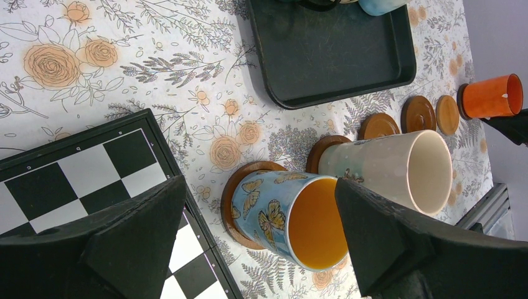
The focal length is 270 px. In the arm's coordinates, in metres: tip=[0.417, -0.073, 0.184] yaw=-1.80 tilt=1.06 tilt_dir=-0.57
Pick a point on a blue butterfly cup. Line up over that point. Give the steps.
Blue butterfly cup: at (282, 202)
Where the gripper would land: (183, 180)
Error right in the image ~ 0.056 m
Error up in the image ~ -0.017 m
Image right, in the arm's axes = (cos(yaw), sin(yaw)) = (cos(-1.80), sin(-1.80)) = (-0.227, -0.974)
Image up, in the arm's axes = (-sin(yaw), cos(yaw)) = (0.974, -0.227)
Move = error right * image right + error up * image up = 0.056 * (-0.227, -0.974) + (-0.017) * (0.974, -0.227) = (-0.029, -0.051) m
Goal = tip + move = (0.417, -0.073) + (-0.029, -0.051) = (0.388, -0.124) m
Length of the move = sqrt((-0.029)**2 + (-0.051)**2) = 0.059 m
Lined up before the move (within 0.02 m)? 0.059 >= 0.02, so no
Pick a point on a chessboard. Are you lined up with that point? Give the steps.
Chessboard: at (81, 174)
Where the gripper would land: (183, 180)
Error right in the image ~ -0.093 m
Error up in the image ~ 0.005 m
Image right, in the arm's axes = (cos(yaw), sin(yaw)) = (cos(-1.80), sin(-1.80)) = (-0.227, -0.974)
Image up, in the arm's axes = (-sin(yaw), cos(yaw)) = (0.974, -0.227)
Move = error right * image right + error up * image up = -0.093 * (-0.227, -0.974) + 0.005 * (0.974, -0.227) = (0.026, 0.089) m
Goal = tip + move = (0.417, -0.073) + (0.026, 0.089) = (0.443, 0.016) m
Length of the move = sqrt(0.026**2 + 0.089**2) = 0.093 m
Lined up (within 0.02 m)? 0.093 >= 0.02, so no
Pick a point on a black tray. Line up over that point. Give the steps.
Black tray: at (336, 54)
Where the gripper would land: (183, 180)
Error right in the image ~ 0.229 m
Error up in the image ~ 0.196 m
Image right, in the arm's axes = (cos(yaw), sin(yaw)) = (cos(-1.80), sin(-1.80)) = (-0.227, -0.974)
Image up, in the arm's axes = (-sin(yaw), cos(yaw)) = (0.974, -0.227)
Move = error right * image right + error up * image up = 0.229 * (-0.227, -0.974) + 0.196 * (0.974, -0.227) = (0.139, -0.268) m
Goal = tip + move = (0.417, -0.073) + (0.139, -0.268) = (0.556, -0.341) m
Length of the move = sqrt(0.139**2 + (-0.268)**2) = 0.302 m
Lined up before the move (within 0.02 m)? 0.302 >= 0.02, so no
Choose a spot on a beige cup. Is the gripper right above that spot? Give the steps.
Beige cup: at (398, 164)
Where the gripper would land: (183, 180)
Error right in the image ~ 0.180 m
Error up in the image ~ 0.017 m
Image right, in the arm's axes = (cos(yaw), sin(yaw)) = (cos(-1.80), sin(-1.80)) = (-0.227, -0.974)
Image up, in the arm's axes = (-sin(yaw), cos(yaw)) = (0.974, -0.227)
Move = error right * image right + error up * image up = 0.180 * (-0.227, -0.974) + 0.017 * (0.974, -0.227) = (-0.024, -0.179) m
Goal = tip + move = (0.417, -0.073) + (-0.024, -0.179) = (0.393, -0.252) m
Length of the move = sqrt((-0.024)**2 + (-0.179)**2) = 0.181 m
Lined up (within 0.02 m)? 0.181 >= 0.02, so no
